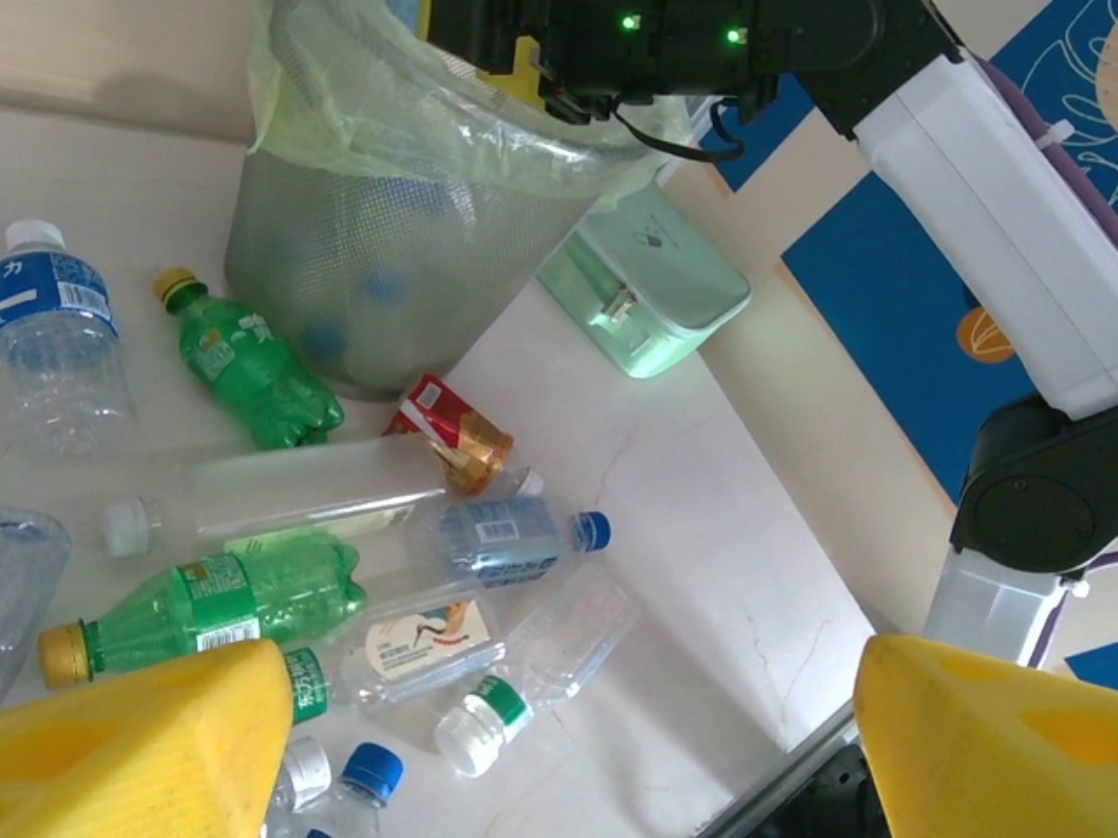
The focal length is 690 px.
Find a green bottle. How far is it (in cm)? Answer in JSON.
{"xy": [254, 374], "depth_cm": 45.9}
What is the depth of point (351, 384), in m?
0.541
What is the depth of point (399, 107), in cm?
34.2
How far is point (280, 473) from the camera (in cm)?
43.2
